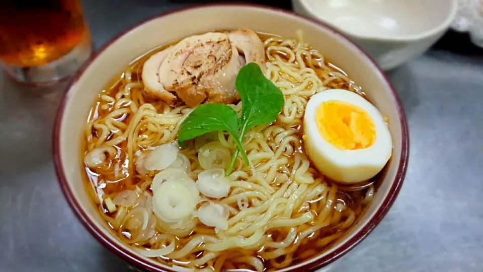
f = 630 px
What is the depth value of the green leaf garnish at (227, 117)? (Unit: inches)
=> That's 12.4 inches.
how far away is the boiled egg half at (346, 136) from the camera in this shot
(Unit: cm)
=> Estimated at 32.6 centimetres.
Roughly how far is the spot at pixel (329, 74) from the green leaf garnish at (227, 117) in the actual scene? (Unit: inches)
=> 3.6 inches
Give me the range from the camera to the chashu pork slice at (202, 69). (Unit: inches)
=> About 14.0 inches from the camera.
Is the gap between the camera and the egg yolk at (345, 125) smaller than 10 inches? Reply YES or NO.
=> NO
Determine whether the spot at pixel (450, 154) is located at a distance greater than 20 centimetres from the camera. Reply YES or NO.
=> YES
